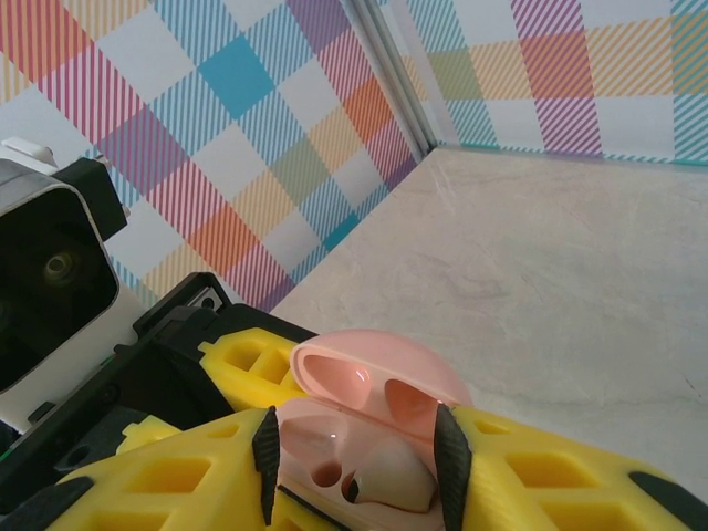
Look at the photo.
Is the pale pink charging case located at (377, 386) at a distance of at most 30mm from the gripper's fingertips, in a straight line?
yes
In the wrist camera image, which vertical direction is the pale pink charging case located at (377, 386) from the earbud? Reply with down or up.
up
